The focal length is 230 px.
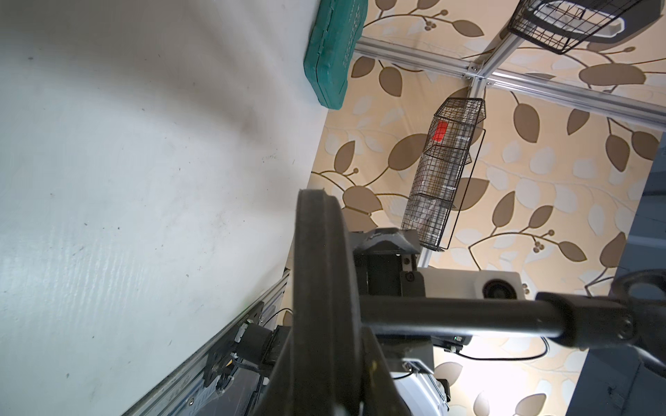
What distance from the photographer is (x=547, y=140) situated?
686 millimetres

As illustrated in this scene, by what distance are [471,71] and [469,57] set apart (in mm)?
36

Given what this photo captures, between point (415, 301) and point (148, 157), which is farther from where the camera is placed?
point (148, 157)

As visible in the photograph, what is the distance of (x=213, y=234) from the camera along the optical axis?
309 millimetres

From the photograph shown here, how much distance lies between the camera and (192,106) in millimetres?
220

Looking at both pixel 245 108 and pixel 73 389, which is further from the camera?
pixel 245 108

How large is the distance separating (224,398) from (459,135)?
2.718 ft

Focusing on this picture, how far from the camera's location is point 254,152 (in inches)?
13.84

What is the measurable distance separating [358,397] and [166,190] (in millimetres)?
233

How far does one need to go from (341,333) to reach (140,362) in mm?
301

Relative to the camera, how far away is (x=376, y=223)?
2.493 feet

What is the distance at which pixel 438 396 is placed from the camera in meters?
0.418

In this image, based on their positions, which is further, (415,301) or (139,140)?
(139,140)

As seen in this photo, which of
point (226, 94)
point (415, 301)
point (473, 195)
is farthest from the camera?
point (473, 195)

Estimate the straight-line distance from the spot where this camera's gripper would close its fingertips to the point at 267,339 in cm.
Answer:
45.4

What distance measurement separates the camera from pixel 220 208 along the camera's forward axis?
1.014 ft

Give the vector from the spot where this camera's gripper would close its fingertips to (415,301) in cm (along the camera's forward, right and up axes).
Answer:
(4.2, 4.9, -0.2)

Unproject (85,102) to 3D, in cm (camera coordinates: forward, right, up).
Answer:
(14.2, -15.2, 6.1)

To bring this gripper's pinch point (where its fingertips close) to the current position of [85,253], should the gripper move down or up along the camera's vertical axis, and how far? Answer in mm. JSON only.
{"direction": "up", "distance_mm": 20}

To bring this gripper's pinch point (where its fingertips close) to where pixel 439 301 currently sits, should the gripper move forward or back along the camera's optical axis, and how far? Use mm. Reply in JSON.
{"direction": "forward", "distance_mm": 43}

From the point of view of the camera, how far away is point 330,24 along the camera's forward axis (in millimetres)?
414

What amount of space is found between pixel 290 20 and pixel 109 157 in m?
0.307

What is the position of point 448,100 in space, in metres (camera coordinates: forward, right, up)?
(0.608, 0.304, 0.263)

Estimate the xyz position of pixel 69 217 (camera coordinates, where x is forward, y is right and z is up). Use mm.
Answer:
(151, -172, -6)

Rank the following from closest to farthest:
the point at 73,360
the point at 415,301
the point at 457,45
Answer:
the point at 415,301, the point at 73,360, the point at 457,45

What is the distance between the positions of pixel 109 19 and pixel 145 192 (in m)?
0.113

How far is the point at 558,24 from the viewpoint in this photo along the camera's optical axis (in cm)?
31.7
